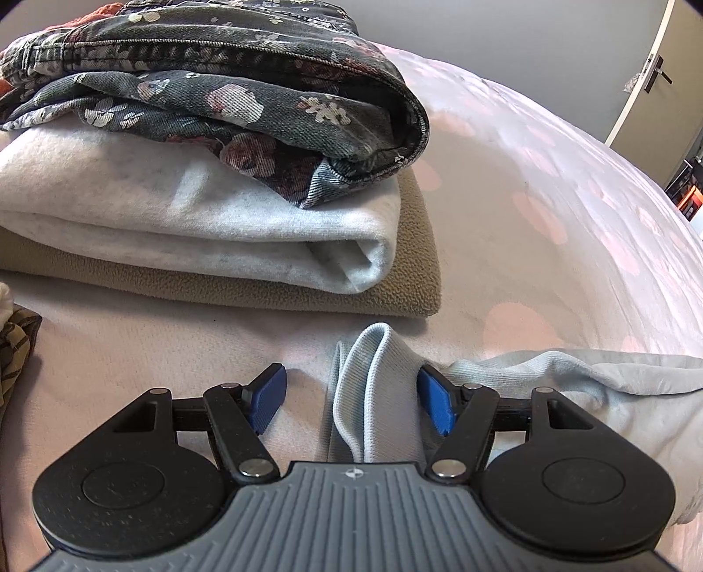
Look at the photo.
Estimate how far from the lens point (428, 74) is.
Options: 5.3 in | 22.8 in | 47.2 in | 11.0 in
=> 22.8 in
Estimate how far from the lens the tan fleece seen at (396, 299) is.
Options: 12.7 in | 6.3 in | 8.9 in | 4.4 in
=> 6.3 in
Estimate how far from the lens the light blue garment seen at (571, 387) is.
Options: 4.4 in | 6.3 in
=> 6.3 in
Estimate how far from the lens the pink bedspread seen at (549, 198) is.
Options: 23.6 in | 13.1 in
=> 13.1 in
Estimate how far from the lens point (612, 179) is.
Options: 4.4 in | 9.4 in | 20.2 in
=> 20.2 in
Estimate how far from the lens point (258, 237) is.
Options: 2.7 in | 4.6 in | 1.6 in
=> 4.6 in
Would you say the white sweater seen at (176, 220) lies more than 9 in from where the camera is?
Options: Yes | No
=> No
